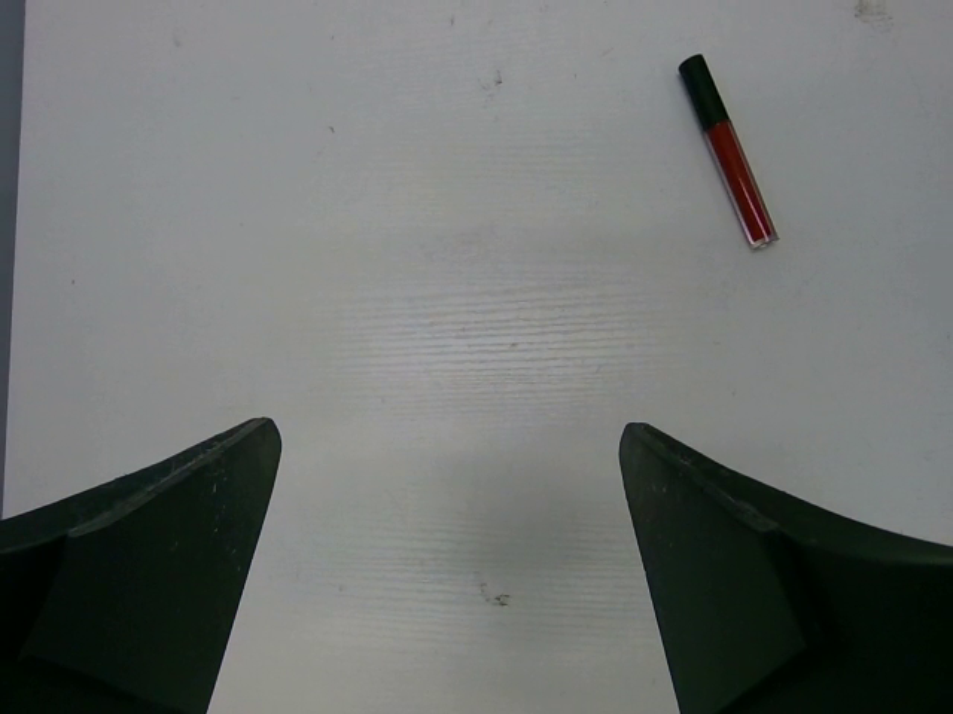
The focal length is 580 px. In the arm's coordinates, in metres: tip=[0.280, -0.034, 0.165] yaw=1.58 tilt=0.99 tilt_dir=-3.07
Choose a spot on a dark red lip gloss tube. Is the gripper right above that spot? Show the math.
Dark red lip gloss tube: pixel (703, 92)
Going straight down, the gripper lands at: (487, 431)
Gap right in the picture ≈ 0.110 m
Gap up in the picture ≈ 0.170 m
Picture right, in the arm's axes = (cos(yaw), sin(yaw)) = (cos(1.58), sin(1.58)) = (-0.009, 1.000)
Picture up, in the arm's axes = (-sin(yaw), cos(yaw)) = (-1.000, -0.009)
Move = gap right × picture right + gap up × picture up = 0.110 × (-0.009, 1.000) + 0.170 × (-1.000, -0.009) = (-0.171, 0.108) m
Goal = tip + move = (0.280, -0.034) + (-0.171, 0.108) = (0.109, 0.074) m
Distance to move = √((-0.171)² + 0.108²) = 0.202 m
Lined up (within 0.02 m)? 0.202 ≥ 0.02, so no
